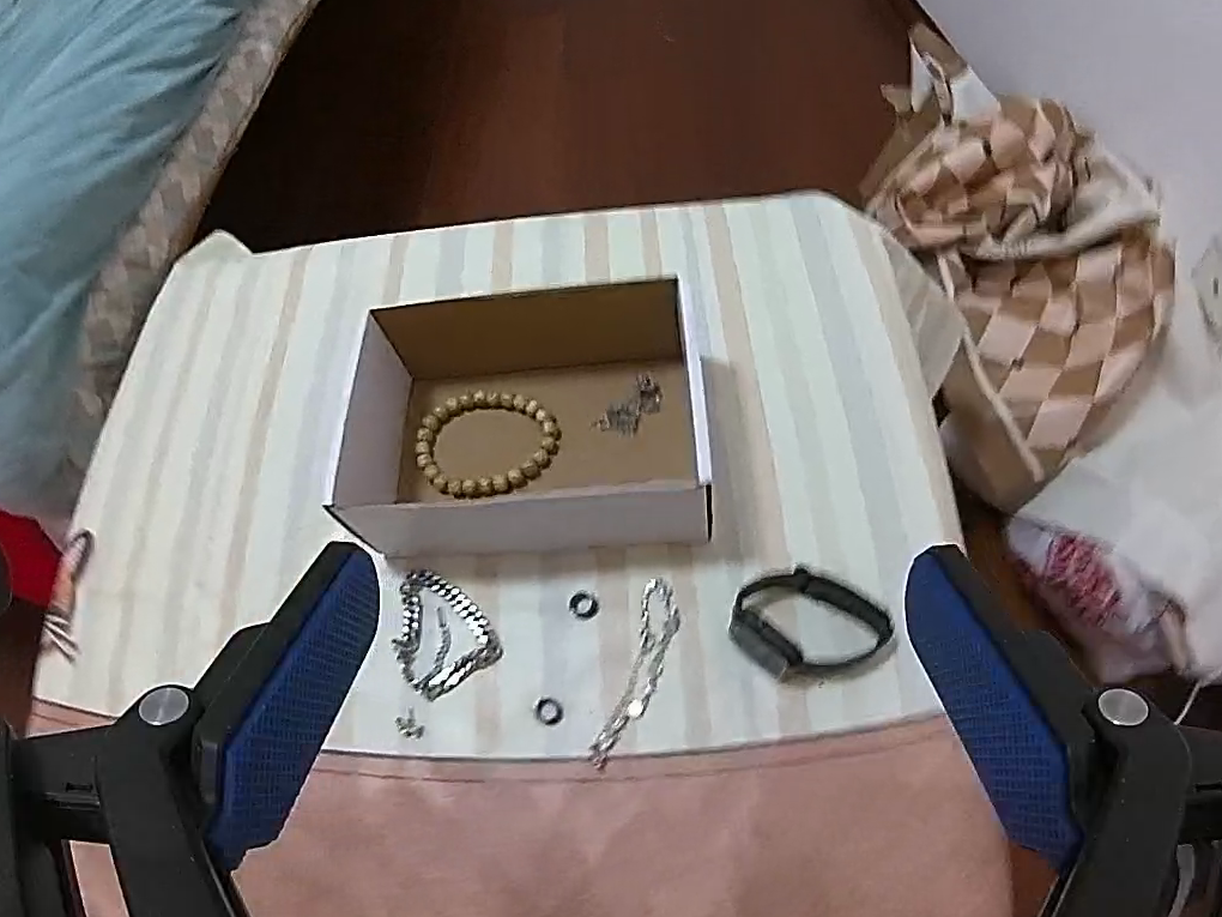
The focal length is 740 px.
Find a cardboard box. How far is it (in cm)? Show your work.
Location: (575, 350)
Edge pixels: (507, 295), (522, 551)
Apparent size = √((522 - 507)² + (551 - 295)²) = 256 px
True size ≈ 13.6 cm
Depth = focal length · true size / apparent size = 740 · 13.6 / 256 = 39.3 cm
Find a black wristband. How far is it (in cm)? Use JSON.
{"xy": [755, 632], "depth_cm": 31.9}
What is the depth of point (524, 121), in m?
1.322
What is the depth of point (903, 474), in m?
0.379
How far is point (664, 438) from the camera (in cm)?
40.6
